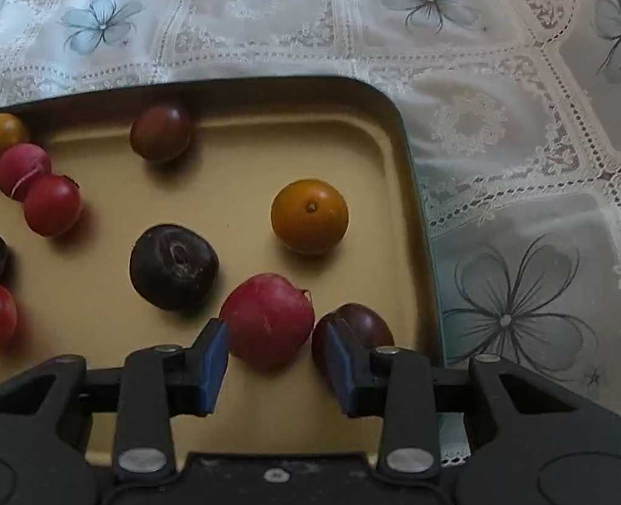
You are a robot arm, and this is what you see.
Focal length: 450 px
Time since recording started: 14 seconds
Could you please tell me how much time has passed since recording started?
14 seconds have passed since recording started.

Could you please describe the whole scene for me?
A gold-coloured tray holds several round, fruit-like items in red, orange and dark purple or brown shades. It rests on a pale cloth with flower and lace patterns. A black gripper with two blue-tipped fingers reaches in from the bottom of the view.

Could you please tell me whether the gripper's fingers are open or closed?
The gripper's fingers are open, with a gap between them.

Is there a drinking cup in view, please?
No, there isn't.

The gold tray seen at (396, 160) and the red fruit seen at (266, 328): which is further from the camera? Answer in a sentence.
The farther one is the gold tray.

